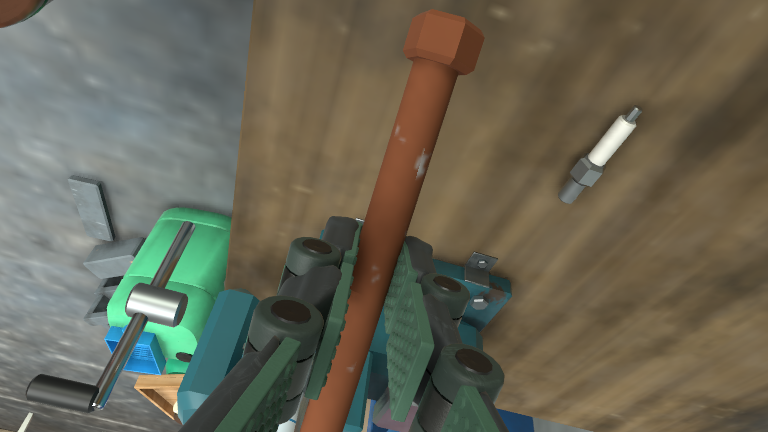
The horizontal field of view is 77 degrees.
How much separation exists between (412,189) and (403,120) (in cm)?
2.3

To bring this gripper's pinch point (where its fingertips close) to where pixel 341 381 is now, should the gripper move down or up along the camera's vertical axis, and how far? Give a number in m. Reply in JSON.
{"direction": "down", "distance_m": 0.038}

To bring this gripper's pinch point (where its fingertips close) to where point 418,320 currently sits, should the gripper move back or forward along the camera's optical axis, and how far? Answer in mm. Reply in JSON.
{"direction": "back", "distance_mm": 43}

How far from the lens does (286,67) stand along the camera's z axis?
298 millimetres

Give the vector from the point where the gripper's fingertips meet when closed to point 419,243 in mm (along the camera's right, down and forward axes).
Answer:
(17, -12, 8)

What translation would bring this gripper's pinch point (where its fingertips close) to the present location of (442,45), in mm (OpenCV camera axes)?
(23, -76, -16)

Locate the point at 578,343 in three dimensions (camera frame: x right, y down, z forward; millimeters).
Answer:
(194, 127, 482)

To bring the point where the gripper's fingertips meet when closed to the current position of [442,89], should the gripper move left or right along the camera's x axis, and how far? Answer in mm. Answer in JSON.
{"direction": "right", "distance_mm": 24}

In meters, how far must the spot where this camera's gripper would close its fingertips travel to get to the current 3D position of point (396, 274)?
0.009

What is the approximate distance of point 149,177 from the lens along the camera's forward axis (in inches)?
63.13

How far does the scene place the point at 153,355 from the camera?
1438mm

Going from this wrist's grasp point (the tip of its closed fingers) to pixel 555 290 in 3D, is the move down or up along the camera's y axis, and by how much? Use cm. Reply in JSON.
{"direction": "down", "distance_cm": 4.4}

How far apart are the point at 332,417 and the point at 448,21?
0.14m

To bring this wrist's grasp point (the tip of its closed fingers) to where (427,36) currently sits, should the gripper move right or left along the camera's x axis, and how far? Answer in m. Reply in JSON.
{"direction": "right", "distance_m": 0.018}

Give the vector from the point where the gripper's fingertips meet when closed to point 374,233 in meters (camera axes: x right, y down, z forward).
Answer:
(0.001, -0.016, -0.002)

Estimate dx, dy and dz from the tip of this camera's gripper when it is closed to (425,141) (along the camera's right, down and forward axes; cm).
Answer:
(1.8, -4.7, -0.7)

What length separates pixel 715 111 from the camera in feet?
0.95

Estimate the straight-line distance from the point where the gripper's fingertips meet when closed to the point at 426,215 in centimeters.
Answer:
21.2

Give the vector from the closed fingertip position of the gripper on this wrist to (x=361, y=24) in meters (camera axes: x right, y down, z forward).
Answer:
(-0.008, -0.131, 0.105)
